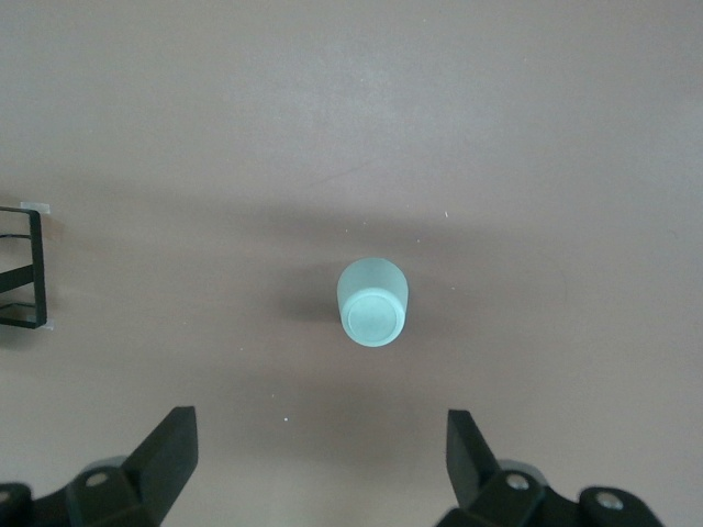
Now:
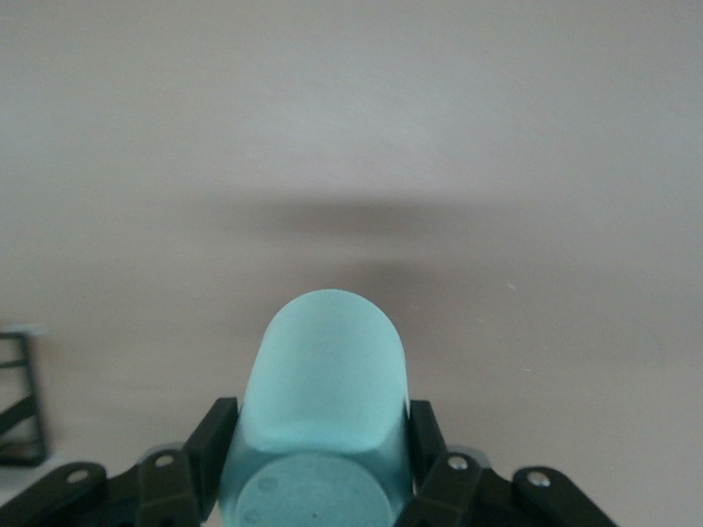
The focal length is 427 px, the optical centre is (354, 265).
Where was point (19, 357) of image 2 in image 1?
[25, 230]
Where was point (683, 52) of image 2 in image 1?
[595, 30]
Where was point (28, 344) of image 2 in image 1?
[34, 220]
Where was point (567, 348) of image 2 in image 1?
[485, 272]
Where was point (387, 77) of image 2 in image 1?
[355, 23]
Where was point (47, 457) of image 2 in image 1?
[41, 323]
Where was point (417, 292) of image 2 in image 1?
[365, 209]
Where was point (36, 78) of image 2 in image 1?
out of view
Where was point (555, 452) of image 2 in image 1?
[469, 363]
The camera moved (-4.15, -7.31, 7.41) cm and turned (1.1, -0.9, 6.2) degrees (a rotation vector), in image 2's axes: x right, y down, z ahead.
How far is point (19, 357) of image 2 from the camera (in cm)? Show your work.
In image 1: (25, 230)
Lens distortion: small
With the camera's turn undone = (25, 230) rotated by (-1.1, 0.9, -6.2) degrees = (34, 274)
Parallax in y = 274 - 357 = -83 px
Pixels from centre = 274 - 265 = 9 px
Depth = (focal length * move down - pixels from centre * move ahead) / parallax = (427 * (-7.31) - 9 * 7.41) / (-83) = (-3121.37 - 66.69) / (-83) = -3188.06 / (-83) = 38.4 cm
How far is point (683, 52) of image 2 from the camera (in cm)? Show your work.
In image 1: (595, 30)
Lens distortion: small
With the camera's turn undone = (595, 30) rotated by (-1.1, 0.9, -6.2) degrees = (575, 14)
Parallax in x = 575 - 683 = -108 px
Pixels from centre = 575 - 354 = 221 px
Depth = (focal length * move right - pixels from centre * move ahead) / parallax = (427 * (-4.15) - 221 * 7.41) / (-108) = (-1772.05 - 1637.61) / (-108) = -3409.66 / (-108) = 31.6 cm
